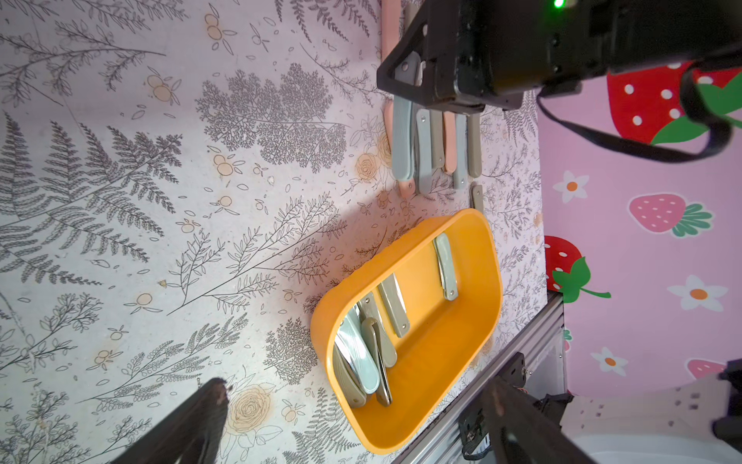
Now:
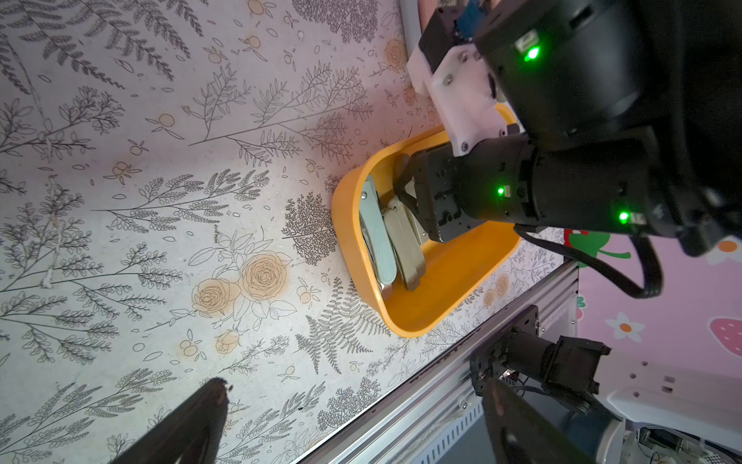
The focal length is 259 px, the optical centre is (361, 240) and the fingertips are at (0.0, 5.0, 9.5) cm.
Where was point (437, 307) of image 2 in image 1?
[418, 409]
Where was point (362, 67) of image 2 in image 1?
[334, 189]
